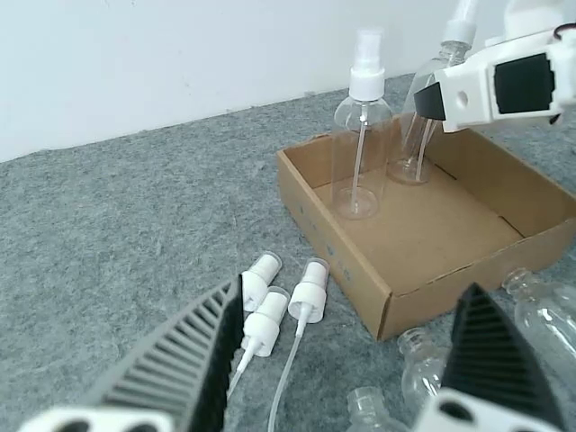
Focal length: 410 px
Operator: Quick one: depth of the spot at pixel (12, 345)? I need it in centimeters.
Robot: 28.4 centimeters
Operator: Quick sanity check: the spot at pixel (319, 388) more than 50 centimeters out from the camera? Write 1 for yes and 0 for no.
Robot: 0
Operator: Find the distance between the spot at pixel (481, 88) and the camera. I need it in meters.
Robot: 0.220 meters
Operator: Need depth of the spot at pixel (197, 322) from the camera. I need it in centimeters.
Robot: 10.0 centimeters
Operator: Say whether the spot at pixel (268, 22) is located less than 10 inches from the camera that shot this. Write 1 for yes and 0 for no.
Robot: 0
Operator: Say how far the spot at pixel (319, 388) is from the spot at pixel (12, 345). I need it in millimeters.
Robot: 216 millimeters
